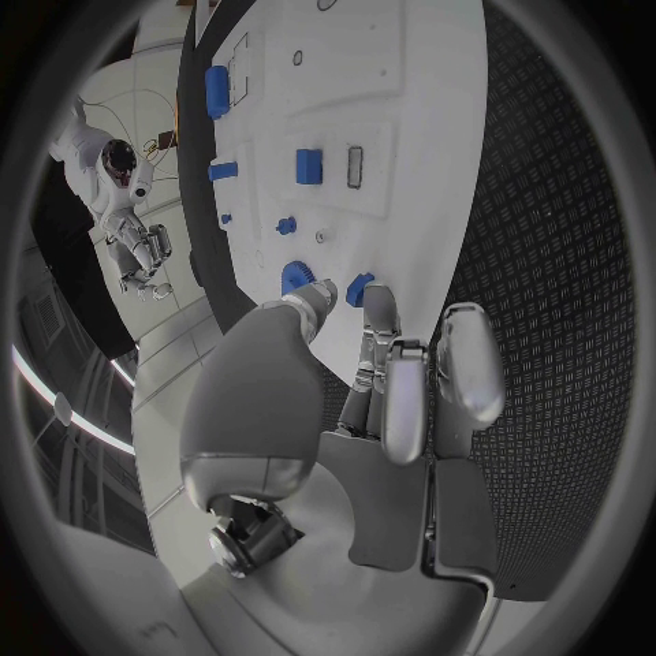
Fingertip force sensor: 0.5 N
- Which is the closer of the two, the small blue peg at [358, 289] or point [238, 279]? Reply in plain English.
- The small blue peg at [358, 289] is the nearer one.
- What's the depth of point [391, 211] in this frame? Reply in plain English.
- Depth: 4.5 inches.
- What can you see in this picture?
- My grey robotic hand is reaching toward a white table with several blue parts on it, and part of another robot is visible off to the left beyond the table.
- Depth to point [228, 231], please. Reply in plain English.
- 12.0 inches from the camera.
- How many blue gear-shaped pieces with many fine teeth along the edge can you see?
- I can see one blue piece with many fine teeth.
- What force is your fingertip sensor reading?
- My fingertip force sensor reads 0.5 N.
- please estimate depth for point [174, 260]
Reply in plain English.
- Point [174, 260] sits about 56.1 inches away.
